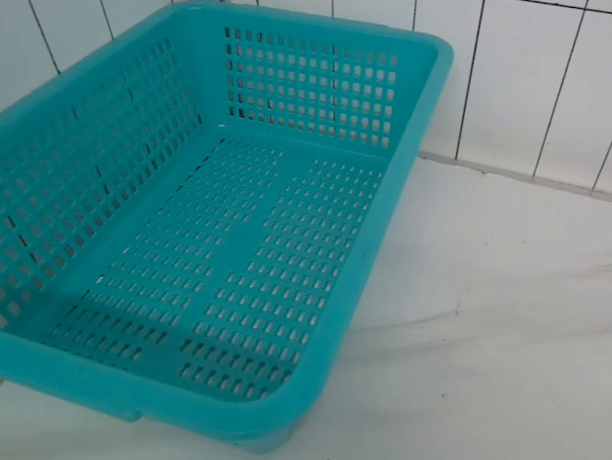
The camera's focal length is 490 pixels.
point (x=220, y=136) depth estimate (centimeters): 49
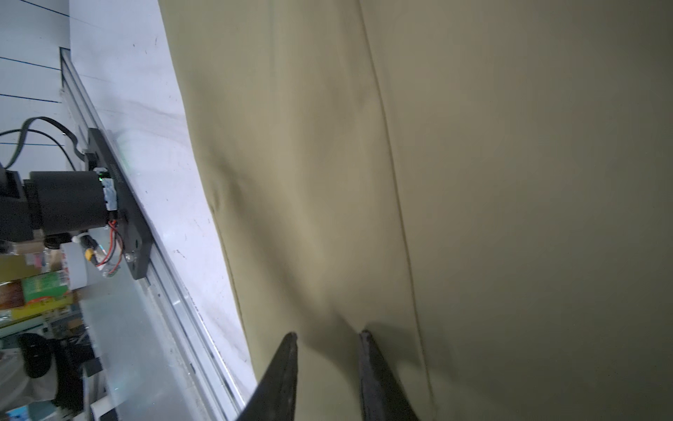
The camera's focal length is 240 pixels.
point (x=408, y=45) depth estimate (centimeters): 7
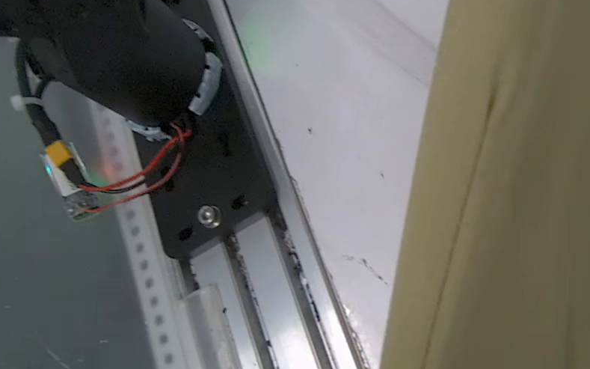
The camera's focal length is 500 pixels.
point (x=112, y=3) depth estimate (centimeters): 22
